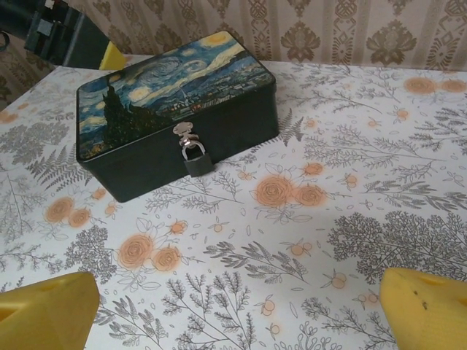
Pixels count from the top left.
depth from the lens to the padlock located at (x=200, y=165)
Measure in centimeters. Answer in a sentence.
In camera coordinates, the padlock located at (x=200, y=165) has a depth of 35.9 cm.

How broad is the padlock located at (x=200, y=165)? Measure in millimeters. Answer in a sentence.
The real width of the padlock located at (x=200, y=165) is roughly 31 mm.

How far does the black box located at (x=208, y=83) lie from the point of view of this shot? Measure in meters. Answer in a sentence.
From where the picture was taken, the black box located at (x=208, y=83) is about 0.352 m away.

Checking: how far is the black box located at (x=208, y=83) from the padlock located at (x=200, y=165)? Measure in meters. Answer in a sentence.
Measured in 3D, the distance from the black box located at (x=208, y=83) to the padlock located at (x=200, y=165) is 0.102 m.

